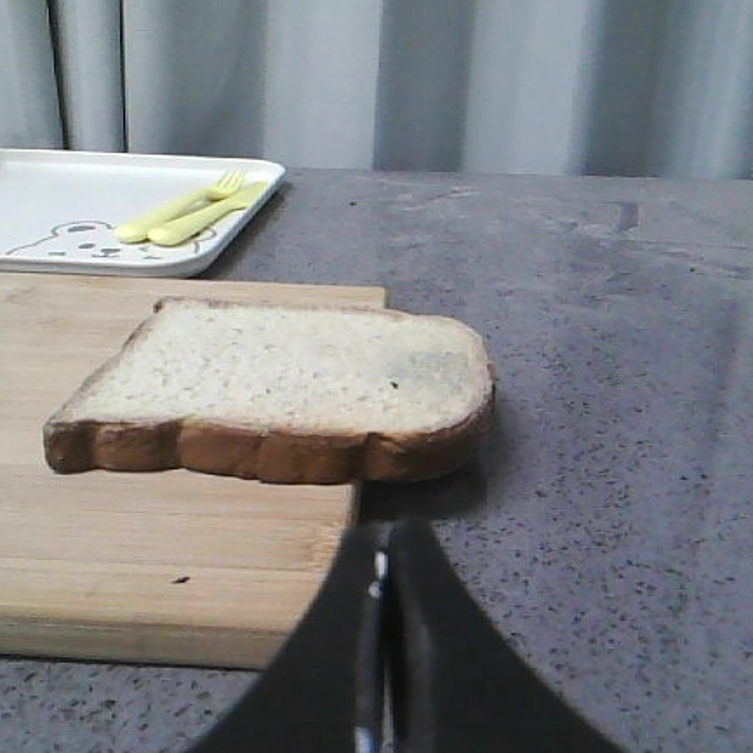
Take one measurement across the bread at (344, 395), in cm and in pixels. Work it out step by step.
Real span ~ 13.7 cm
Opposite edges: (84, 383), (491, 403)
Span in pixels = sqrt((491 - 84)**2 + (403 - 383)**2) = 407 px
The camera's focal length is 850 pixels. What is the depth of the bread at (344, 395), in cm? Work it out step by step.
Depth = focal length * real span / span in pixels = 850 * 13.7 / 407 = 28.6 cm
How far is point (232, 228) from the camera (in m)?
0.52
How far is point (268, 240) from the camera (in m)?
0.56
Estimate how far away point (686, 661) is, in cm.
22.5
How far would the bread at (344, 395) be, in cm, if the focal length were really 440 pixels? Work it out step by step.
Depth = focal length * real span / span in pixels = 440 * 13.7 / 407 = 14.8 cm
